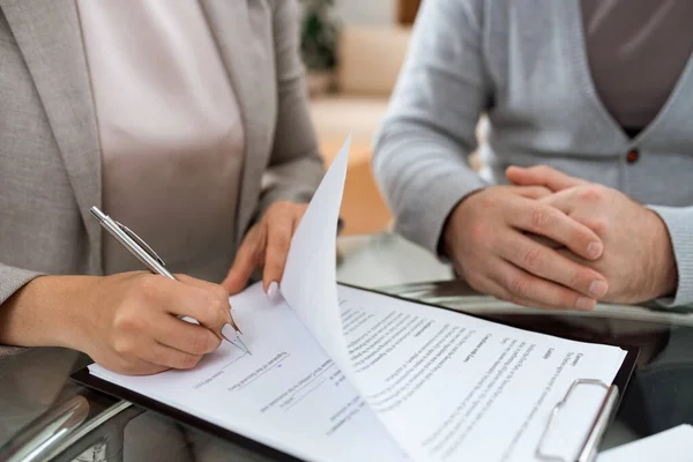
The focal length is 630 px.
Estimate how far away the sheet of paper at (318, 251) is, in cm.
47.2
